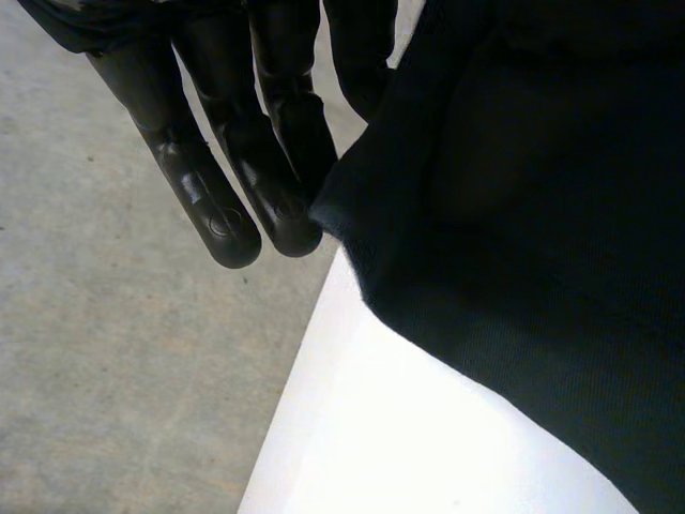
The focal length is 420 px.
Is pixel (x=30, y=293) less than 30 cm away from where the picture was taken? nope
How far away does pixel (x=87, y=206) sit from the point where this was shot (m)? approximately 0.489 m
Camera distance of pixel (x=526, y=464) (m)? approximately 0.174 m
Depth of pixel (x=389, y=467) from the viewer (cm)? approximately 26.8 cm
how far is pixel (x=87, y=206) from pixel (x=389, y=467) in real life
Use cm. approximately 44.3 cm
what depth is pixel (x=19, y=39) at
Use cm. approximately 45.7 cm
